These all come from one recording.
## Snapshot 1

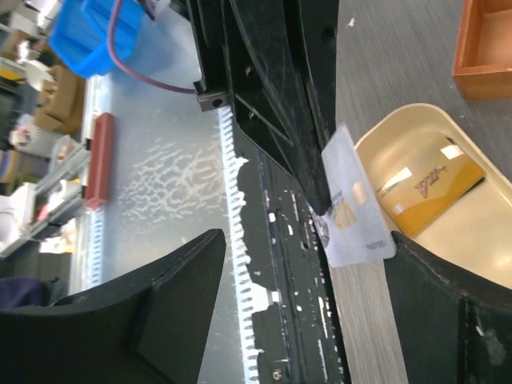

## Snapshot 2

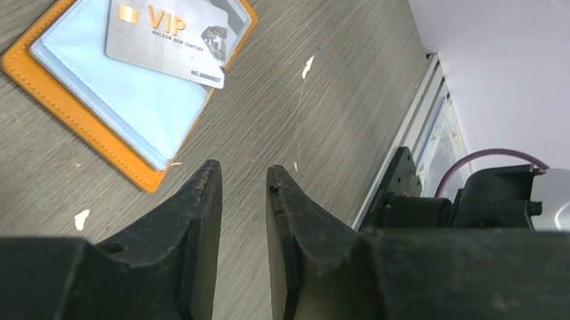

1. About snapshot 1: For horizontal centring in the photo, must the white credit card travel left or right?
left
